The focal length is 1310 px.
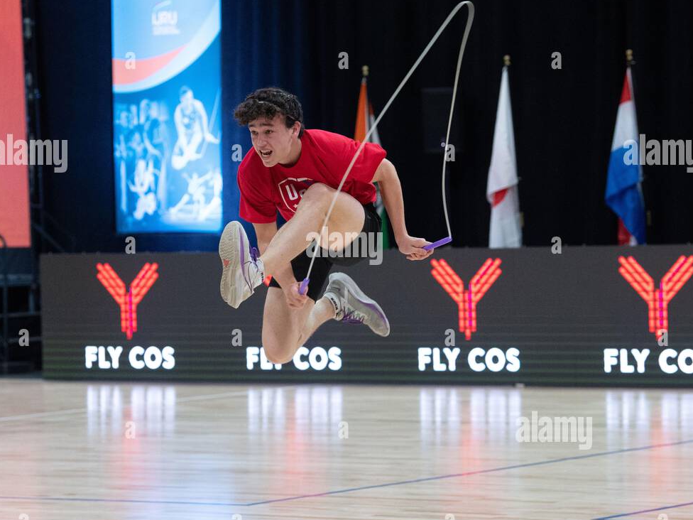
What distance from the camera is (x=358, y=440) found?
762 cm

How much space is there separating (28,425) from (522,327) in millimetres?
3781

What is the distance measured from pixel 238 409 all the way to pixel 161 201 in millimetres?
4144

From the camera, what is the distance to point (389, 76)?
1232cm

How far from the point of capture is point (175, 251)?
39.9 feet

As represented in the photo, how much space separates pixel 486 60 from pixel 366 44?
1.18m

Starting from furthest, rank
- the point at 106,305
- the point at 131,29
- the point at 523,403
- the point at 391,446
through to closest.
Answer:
the point at 131,29, the point at 106,305, the point at 523,403, the point at 391,446

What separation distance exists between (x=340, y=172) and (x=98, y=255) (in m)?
6.71

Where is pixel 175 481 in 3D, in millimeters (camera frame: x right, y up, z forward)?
(-830, -1075, 6359)

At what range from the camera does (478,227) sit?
1202 centimetres

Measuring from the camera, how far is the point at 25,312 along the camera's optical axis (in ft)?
42.2

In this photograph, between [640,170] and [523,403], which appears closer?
[523,403]

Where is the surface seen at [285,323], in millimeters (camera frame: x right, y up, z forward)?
(-233, -244, 5028)

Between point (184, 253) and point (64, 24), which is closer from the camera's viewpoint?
point (184, 253)

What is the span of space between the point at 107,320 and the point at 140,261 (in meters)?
0.59

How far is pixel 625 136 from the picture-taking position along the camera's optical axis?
36.1ft

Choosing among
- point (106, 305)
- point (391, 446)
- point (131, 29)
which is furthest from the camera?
point (131, 29)

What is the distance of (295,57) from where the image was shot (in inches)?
490

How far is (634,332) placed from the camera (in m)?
9.84

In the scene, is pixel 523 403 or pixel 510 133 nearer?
pixel 523 403

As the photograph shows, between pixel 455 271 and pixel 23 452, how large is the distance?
3972 mm

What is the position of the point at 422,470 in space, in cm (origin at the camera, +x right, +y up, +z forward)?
(38, -106, 656)

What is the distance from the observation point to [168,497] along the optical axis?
5.91 meters
